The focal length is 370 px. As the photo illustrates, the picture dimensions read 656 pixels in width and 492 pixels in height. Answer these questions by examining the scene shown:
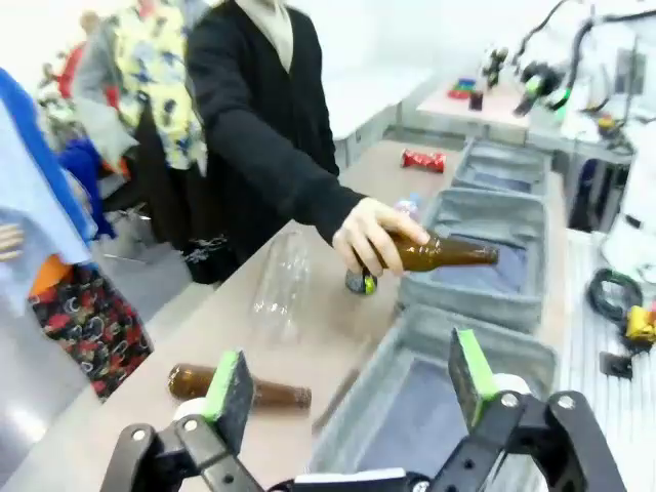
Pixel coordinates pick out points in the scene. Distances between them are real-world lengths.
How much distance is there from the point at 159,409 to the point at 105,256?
233.4 cm

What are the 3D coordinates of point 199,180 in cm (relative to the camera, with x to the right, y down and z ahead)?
(-44.7, -24.5, 122.2)

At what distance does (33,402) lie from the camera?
1303 millimetres

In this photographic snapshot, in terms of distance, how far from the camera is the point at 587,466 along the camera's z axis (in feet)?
0.198

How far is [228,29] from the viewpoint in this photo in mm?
645

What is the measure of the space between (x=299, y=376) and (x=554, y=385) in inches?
13.32

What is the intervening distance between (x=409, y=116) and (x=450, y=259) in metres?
3.169

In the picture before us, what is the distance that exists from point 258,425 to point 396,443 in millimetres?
176

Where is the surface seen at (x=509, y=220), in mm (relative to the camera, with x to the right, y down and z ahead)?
(360, -61, 677)

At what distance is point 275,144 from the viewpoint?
1.801ft

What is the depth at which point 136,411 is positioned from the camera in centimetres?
45.7

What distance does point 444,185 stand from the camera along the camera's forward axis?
919 mm

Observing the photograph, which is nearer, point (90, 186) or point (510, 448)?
point (510, 448)

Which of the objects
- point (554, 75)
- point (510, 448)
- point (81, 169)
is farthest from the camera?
point (81, 169)

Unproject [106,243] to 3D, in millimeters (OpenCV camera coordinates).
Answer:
(-1661, -62, 2442)

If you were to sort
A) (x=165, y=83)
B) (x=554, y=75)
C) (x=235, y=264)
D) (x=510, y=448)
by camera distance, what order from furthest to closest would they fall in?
(x=235, y=264) > (x=165, y=83) > (x=554, y=75) > (x=510, y=448)

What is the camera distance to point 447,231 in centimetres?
72.7

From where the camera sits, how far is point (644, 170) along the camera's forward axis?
622 millimetres

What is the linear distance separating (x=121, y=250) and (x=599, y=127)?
3.166 m

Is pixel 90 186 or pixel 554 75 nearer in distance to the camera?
pixel 554 75

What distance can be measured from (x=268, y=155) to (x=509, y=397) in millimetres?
503

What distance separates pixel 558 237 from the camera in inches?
27.74

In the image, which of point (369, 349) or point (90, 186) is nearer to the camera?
point (369, 349)
